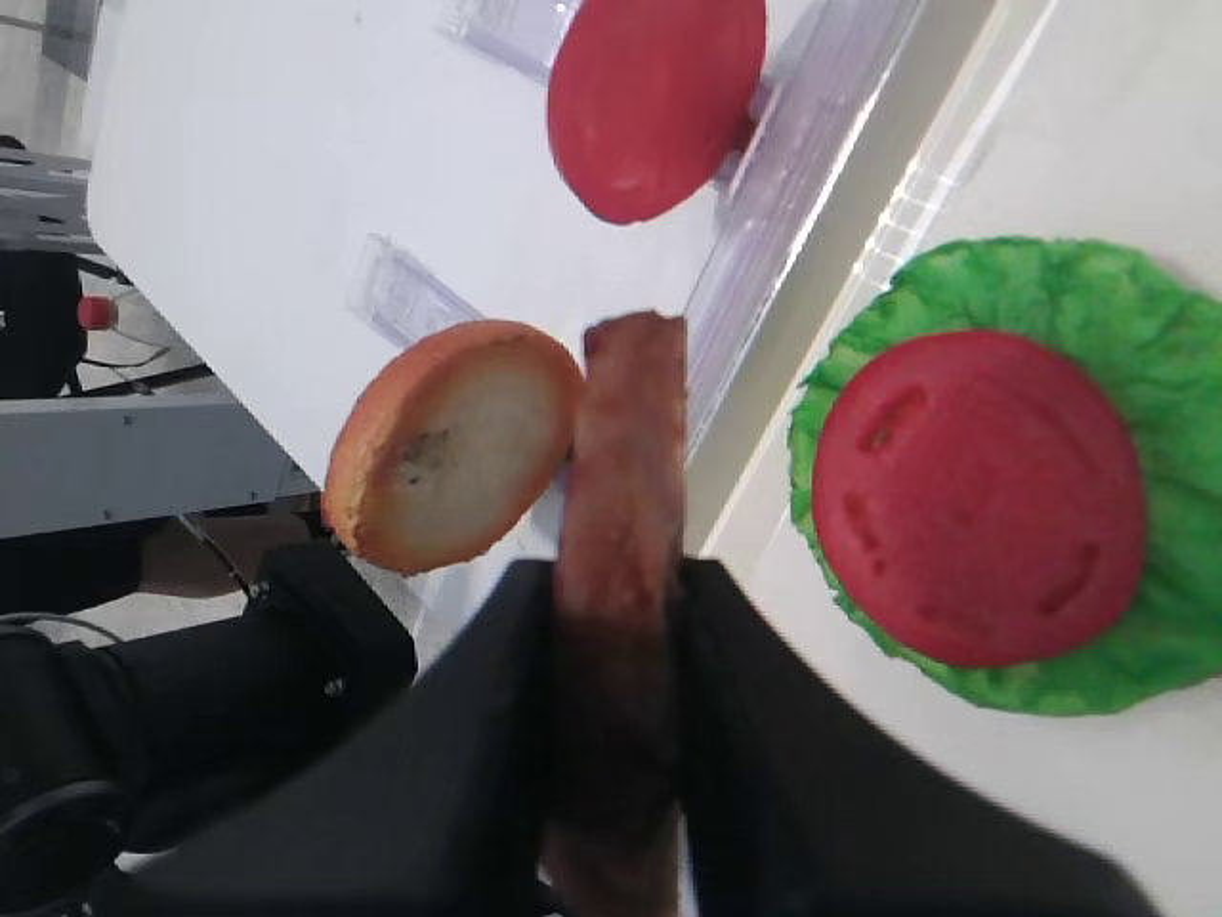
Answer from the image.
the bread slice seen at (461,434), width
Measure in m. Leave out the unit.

0.093

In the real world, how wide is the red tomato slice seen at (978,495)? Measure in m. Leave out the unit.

0.080

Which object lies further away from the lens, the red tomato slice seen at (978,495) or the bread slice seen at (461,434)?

bread slice

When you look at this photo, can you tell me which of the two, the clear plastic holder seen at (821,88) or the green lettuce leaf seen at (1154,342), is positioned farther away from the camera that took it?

clear plastic holder

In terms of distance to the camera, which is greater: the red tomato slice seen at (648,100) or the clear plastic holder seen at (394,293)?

clear plastic holder

